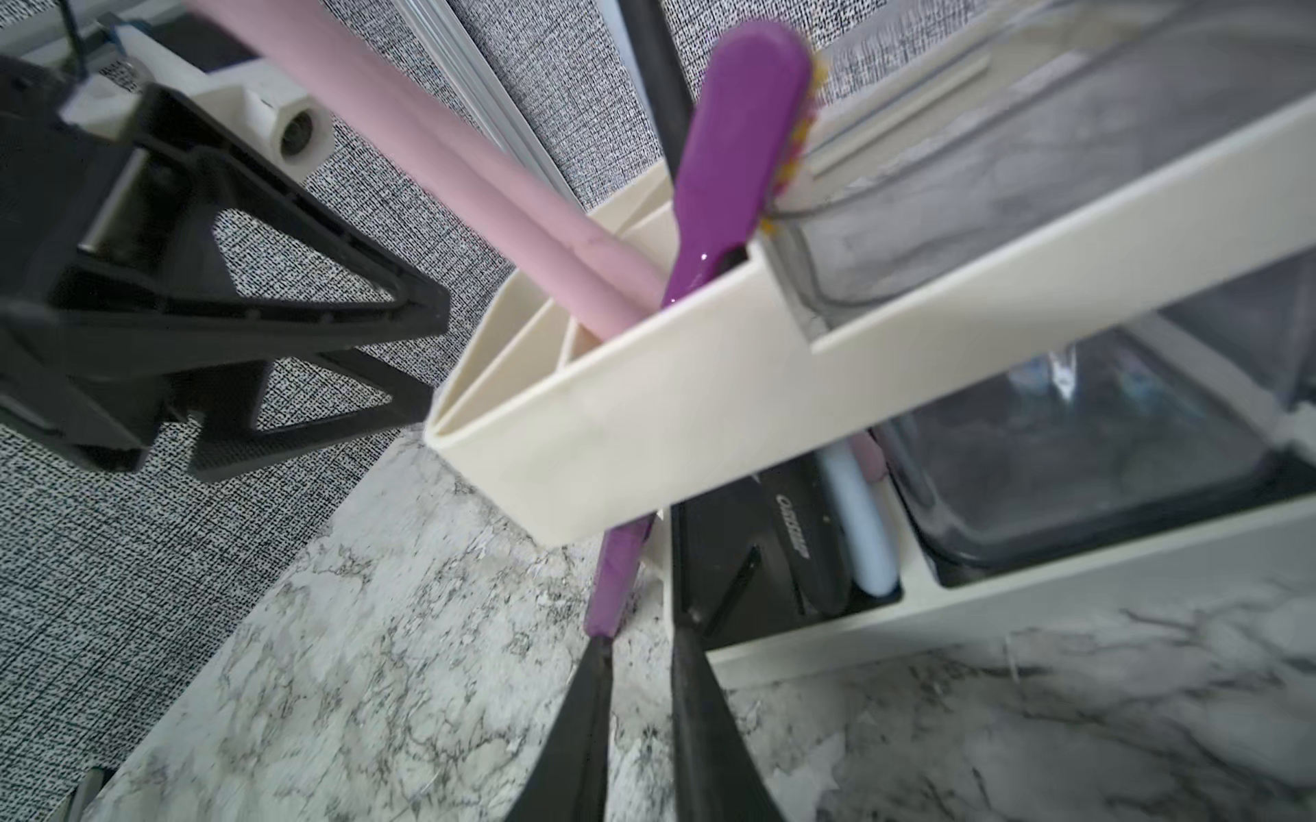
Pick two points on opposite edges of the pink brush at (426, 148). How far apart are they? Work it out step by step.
Physical span ≈ 1.2 cm
Edge pixels: (407, 173), (454, 115)
Span in the image = √((454 - 407)² + (173 - 115)²) = 75 px
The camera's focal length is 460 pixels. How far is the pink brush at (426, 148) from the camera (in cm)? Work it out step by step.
Distance from the camera = focal length · physical span / span in the image = 460 · 1.2 / 75 = 7.4 cm
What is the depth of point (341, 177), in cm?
51.1
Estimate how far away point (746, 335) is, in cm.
6.5
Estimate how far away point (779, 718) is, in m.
0.127
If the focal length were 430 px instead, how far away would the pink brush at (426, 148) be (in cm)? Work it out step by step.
Distance from the camera = focal length · physical span / span in the image = 430 · 1.2 / 75 = 6.9 cm
